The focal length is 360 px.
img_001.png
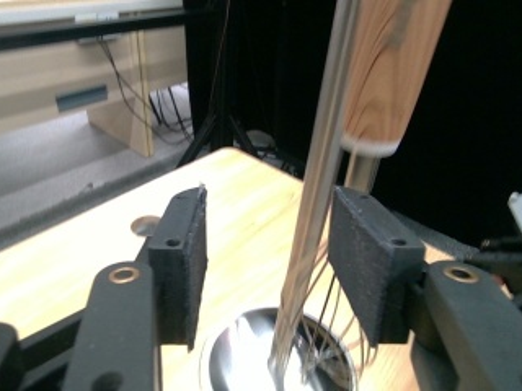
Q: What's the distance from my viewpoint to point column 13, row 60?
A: 109.8 cm
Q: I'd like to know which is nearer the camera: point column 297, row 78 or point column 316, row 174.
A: point column 316, row 174
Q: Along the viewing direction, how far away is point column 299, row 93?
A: 134.3 cm
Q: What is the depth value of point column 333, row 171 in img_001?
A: 19.8 cm
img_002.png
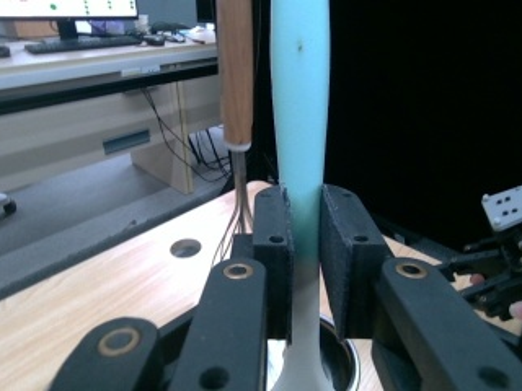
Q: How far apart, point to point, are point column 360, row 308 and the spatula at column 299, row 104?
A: 5.3 cm
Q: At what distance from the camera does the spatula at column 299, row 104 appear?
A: 9.3 cm
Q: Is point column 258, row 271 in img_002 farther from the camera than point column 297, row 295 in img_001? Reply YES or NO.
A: NO
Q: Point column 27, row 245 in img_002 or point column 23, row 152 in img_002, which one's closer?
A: point column 23, row 152 in img_002
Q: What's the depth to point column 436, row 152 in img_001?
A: 114.9 cm
